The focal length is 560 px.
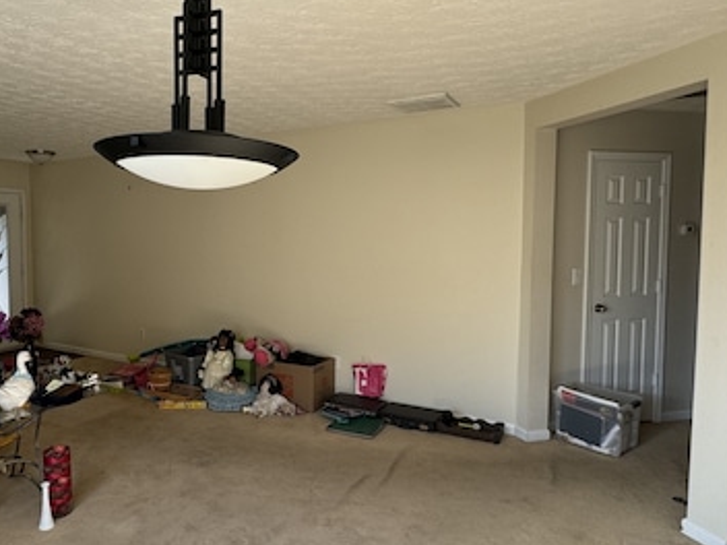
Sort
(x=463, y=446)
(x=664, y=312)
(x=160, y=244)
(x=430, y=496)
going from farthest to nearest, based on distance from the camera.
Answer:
1. (x=160, y=244)
2. (x=664, y=312)
3. (x=463, y=446)
4. (x=430, y=496)

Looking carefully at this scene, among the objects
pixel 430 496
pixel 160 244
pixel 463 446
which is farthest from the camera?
pixel 160 244

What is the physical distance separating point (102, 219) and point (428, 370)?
4.03 metres

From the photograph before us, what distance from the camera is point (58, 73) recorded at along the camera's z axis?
2895 millimetres

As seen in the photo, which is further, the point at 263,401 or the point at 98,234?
the point at 98,234

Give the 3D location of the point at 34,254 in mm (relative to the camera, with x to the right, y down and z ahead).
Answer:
(-4207, -221, 6500)

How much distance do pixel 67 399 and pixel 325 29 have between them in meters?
2.32

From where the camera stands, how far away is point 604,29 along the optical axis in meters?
2.71

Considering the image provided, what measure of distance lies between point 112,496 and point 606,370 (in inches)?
140

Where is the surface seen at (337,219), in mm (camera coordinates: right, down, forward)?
(-262, -446, 4775)

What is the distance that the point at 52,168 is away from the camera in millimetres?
6290

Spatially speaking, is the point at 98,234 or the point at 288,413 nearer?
the point at 288,413

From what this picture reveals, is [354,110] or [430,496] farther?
[354,110]

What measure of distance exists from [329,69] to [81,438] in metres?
3.00

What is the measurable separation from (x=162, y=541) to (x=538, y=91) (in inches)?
134

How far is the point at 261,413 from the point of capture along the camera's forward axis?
4444 millimetres

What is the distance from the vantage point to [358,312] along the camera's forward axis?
4.75m

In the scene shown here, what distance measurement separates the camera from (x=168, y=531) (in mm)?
2644

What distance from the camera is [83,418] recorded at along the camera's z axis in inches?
163

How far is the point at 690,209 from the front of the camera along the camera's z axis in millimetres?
4762

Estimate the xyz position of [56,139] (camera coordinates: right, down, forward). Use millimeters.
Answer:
(-2875, -1246, 4790)

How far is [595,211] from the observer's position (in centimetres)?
444

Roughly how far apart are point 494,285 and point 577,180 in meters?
0.97
